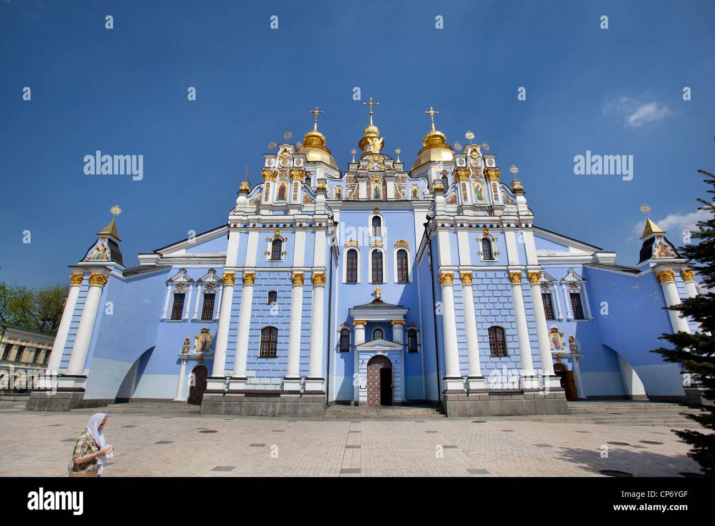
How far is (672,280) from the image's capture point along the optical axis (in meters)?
19.3

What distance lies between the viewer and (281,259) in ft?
66.5

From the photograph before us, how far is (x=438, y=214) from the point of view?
20125 millimetres

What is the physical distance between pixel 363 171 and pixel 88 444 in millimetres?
25219

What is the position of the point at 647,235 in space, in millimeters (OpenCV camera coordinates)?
(17075, -1635, 21188)

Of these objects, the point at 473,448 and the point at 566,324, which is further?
the point at 566,324

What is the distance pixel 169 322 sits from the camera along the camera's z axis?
2366cm

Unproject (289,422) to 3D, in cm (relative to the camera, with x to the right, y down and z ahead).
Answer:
(-285, 669, 1512)

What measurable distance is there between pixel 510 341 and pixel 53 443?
18060 mm

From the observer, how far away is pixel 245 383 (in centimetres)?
1802

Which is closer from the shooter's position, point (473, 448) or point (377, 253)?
point (473, 448)

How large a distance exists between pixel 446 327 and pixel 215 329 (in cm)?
1455

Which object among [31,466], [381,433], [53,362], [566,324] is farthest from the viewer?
[566,324]

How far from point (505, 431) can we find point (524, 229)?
11.7 m

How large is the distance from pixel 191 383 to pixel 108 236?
10.2m

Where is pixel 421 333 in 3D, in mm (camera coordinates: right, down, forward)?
(4049, 4466, 22750)

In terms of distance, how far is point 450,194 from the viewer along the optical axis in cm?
2112

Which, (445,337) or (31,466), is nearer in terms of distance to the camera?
(31,466)

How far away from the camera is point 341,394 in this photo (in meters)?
21.8

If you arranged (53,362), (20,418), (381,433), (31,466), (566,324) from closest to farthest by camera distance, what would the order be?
1. (31,466)
2. (381,433)
3. (20,418)
4. (53,362)
5. (566,324)

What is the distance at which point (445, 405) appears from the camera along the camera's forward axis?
1709 centimetres

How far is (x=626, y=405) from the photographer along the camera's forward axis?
17.5 metres

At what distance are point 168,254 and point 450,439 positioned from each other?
2285cm
